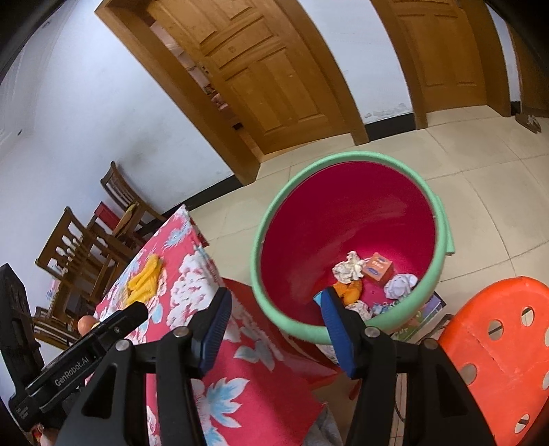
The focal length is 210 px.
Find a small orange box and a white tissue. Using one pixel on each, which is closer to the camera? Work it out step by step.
Small orange box: pixel (378, 268), depth ≈ 36.8 cm
White tissue: pixel (347, 271), depth ≈ 41.3 cm
Depths: 36.8 < 41.3
Closer to the camera: small orange box
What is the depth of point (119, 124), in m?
1.152
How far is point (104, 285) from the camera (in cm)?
101.3
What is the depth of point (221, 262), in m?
1.203
